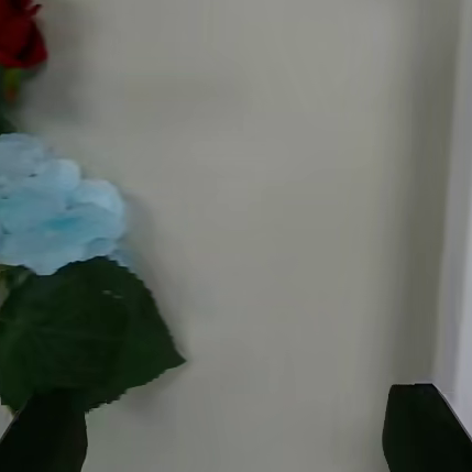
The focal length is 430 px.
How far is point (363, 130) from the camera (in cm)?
23.0
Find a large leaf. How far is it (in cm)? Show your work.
Position in the image: (97, 330)
Opposite edges: (41, 276), (104, 402)
Apparent span = sqrt((104 - 41)^2 + (402 - 276)^2) = 141 px
Actual span ≈ 7.7 cm
Distance from the camera = focal length * actual span / apparent span = 430 * 7.7 / 141 = 23.5 cm
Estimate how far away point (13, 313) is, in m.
0.23
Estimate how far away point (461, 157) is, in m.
0.22
